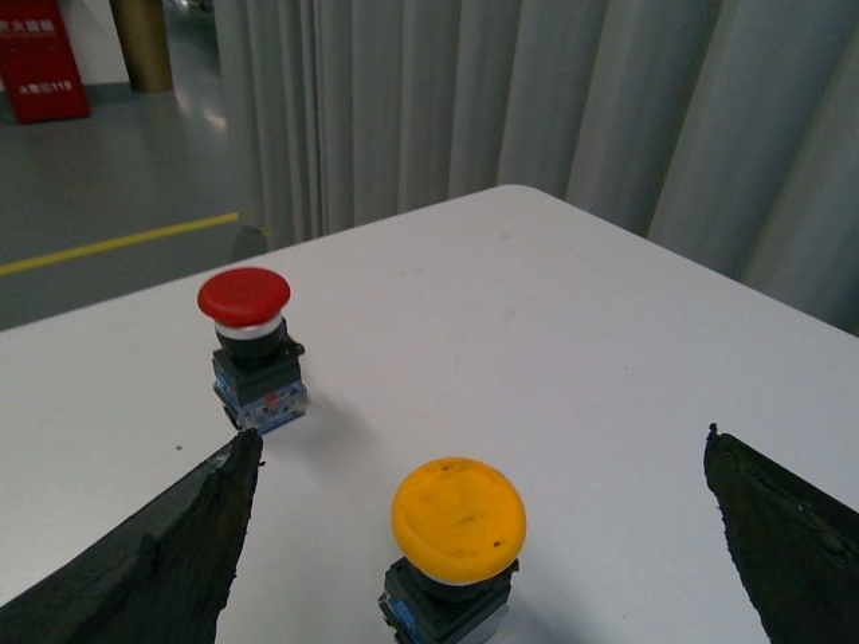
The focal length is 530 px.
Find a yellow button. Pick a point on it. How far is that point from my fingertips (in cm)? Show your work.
Where the fingertips would meet: at (471, 447), depth ≈ 10.0 cm
Yellow button: at (458, 515), depth ≈ 15.1 cm
Ahead = object depth - fingertip depth = 15.1 - 10.0 = 5.1 cm
Right of the fingertips ≈ 0.0 cm
Down from the fingertips ≈ 3.1 cm
Straight-line distance = sqrt(ahead^2 + right^2 + down^2) = sqrt(5.1^2 + 0.0^2 + 3.1^2) = 6.0 cm
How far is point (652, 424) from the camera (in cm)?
30.1
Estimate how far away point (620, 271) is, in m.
0.44
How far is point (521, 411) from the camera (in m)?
0.30
